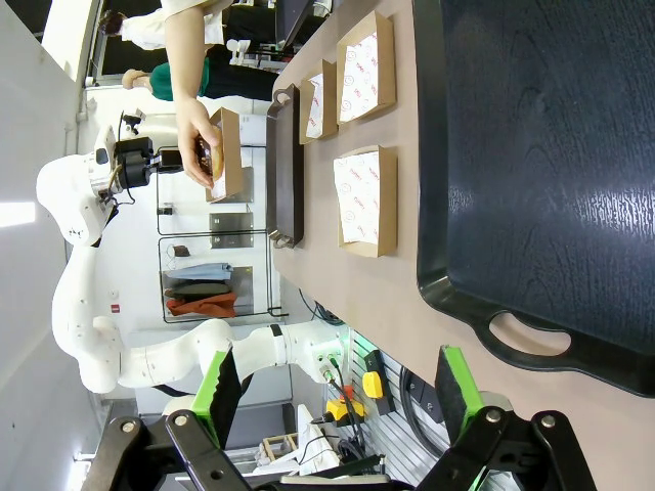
Q: i need the depth for the spot at pixel 460,52
A. 12.6 in
B. 23.1 in
A: A
Q: I want the one farther from the camera, the spot at pixel 44,328 or the spot at pixel 490,327.
A. the spot at pixel 44,328
B. the spot at pixel 490,327
A: A
Q: ok so the spot at pixel 297,85 and the spot at pixel 427,463, which one is further away from the camera in this shot
A. the spot at pixel 427,463
B. the spot at pixel 297,85
A: B
Q: Tell me the distance from the camera to the spot at pixel 87,419.
A. 70.3 in
B. 241.8 in
C. 130.4 in
D. 37.9 in
A: C
Q: The spot at pixel 472,341 — depth?
A. 6.4 in
B. 13.5 in
C. 19.6 in
D. 9.3 in
A: B
Q: what is distance between the spot at pixel 44,328 and the spot at pixel 460,52
A. 77.5 in
B. 140.8 in
A: B
